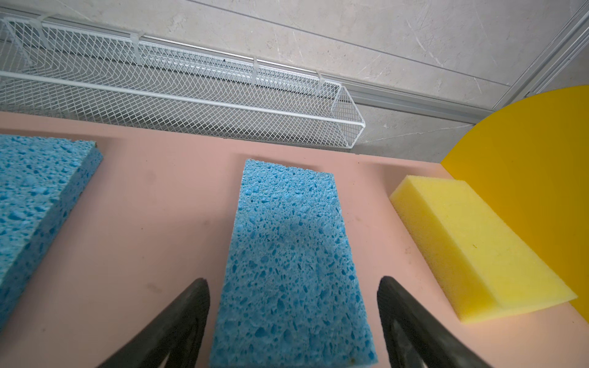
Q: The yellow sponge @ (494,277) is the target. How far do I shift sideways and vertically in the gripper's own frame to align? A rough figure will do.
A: The sideways and vertical offset from the gripper's axis to the yellow sponge @ (494,277) is 12 centimetres right and 2 centimetres down.
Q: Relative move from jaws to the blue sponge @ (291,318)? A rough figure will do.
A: 0 centimetres left, then 0 centimetres down, then 1 centimetre back.
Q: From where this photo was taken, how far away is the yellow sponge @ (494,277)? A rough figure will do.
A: 13 centimetres.
